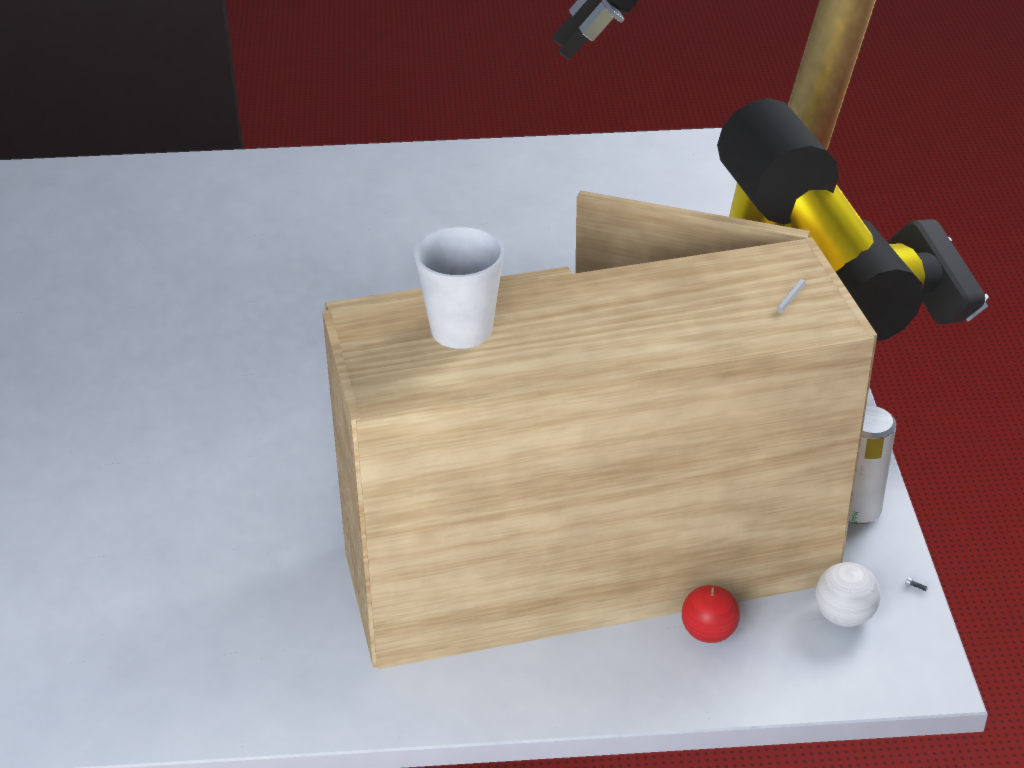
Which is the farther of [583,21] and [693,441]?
[583,21]

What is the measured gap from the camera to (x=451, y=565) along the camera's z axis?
1.734 meters

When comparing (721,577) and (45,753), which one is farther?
(721,577)

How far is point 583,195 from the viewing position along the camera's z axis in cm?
187.8

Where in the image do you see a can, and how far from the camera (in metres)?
[872,465], 1.900 metres

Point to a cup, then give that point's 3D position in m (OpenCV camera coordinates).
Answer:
(460,296), at (-0.047, -0.081, 1.624)

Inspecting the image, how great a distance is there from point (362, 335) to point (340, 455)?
0.153 meters

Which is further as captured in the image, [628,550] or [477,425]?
[628,550]

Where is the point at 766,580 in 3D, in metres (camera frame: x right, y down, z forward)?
(0.269, 0.207, 1.860)

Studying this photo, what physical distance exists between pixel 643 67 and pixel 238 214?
2388 mm

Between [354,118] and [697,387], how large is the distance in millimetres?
2931

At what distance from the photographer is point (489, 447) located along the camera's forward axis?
5.411 ft

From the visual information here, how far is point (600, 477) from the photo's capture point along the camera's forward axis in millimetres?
1708

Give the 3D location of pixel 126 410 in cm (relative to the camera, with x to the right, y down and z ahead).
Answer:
(-46.5, 3.2, 212.6)

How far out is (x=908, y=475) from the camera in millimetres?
3398

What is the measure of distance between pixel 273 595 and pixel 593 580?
1.150ft

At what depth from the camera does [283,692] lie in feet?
5.836

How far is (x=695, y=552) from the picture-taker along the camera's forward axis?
180.7cm

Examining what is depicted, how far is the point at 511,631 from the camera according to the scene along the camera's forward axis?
5.951ft
